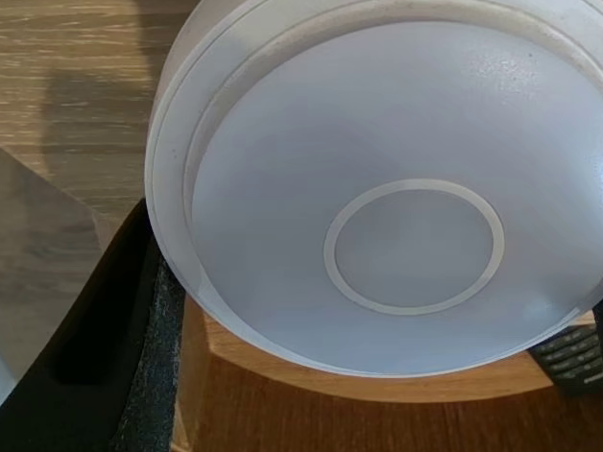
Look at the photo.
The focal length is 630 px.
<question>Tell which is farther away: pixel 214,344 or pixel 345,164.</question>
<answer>pixel 214,344</answer>
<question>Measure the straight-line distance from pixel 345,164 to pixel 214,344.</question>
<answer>0.266 m</answer>
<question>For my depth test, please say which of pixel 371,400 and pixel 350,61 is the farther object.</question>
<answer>pixel 371,400</answer>
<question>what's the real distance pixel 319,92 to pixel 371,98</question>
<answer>0.007 m</answer>
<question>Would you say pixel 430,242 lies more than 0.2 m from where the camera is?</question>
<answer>no</answer>
